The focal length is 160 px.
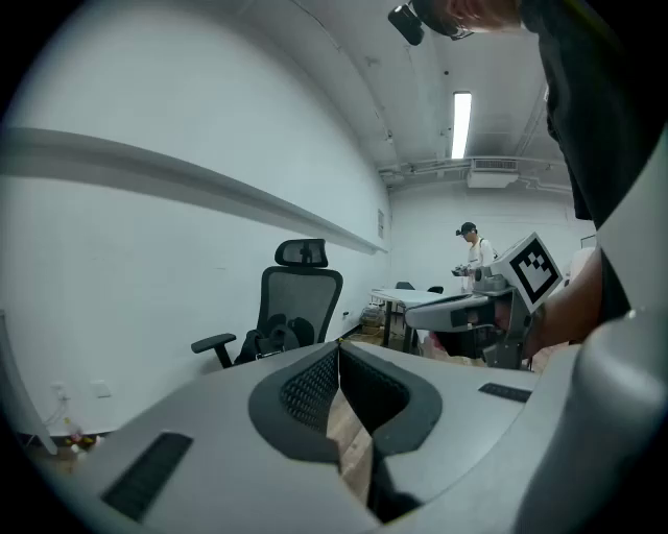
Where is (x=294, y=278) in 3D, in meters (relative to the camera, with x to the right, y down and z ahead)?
(-0.227, 0.070, 0.882)

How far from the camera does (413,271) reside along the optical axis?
3121 mm

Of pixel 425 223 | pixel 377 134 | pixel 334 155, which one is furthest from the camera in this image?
pixel 425 223

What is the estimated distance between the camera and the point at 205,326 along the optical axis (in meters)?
0.710

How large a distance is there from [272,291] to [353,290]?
1507 mm

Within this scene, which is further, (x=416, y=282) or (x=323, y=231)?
(x=416, y=282)

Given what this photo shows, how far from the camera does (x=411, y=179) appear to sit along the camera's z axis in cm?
299.4

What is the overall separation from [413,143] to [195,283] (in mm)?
3146

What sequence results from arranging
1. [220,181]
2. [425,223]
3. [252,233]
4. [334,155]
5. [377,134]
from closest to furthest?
[220,181]
[252,233]
[334,155]
[377,134]
[425,223]

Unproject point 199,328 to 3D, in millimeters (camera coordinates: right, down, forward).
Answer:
(-746, 340, 683)

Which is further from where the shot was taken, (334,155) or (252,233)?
(334,155)

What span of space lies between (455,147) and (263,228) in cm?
262.6

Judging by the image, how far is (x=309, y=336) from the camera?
0.750 meters

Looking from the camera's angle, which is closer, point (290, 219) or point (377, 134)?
point (290, 219)

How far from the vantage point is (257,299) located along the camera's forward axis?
3.337ft

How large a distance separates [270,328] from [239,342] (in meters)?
0.315

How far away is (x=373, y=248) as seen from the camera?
9.200 ft

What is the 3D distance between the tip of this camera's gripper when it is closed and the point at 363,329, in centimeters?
253.8

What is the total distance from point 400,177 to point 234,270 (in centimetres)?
340.7

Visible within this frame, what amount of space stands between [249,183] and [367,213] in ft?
5.981

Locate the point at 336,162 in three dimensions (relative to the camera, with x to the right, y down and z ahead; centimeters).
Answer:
(2.2, -112.8, 151.0)

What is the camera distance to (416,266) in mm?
3093

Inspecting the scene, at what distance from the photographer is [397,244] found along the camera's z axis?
335.7 centimetres

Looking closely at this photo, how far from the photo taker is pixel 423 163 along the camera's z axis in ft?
7.710

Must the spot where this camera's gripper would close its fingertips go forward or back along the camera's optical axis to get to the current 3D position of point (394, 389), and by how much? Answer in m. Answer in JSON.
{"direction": "back", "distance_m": 0.049}

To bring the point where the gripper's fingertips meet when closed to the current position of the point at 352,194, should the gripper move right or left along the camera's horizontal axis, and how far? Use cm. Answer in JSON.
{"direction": "right", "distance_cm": 20.8}

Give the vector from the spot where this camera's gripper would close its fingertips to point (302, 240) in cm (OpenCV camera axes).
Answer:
(-20.3, -21.3, 81.9)
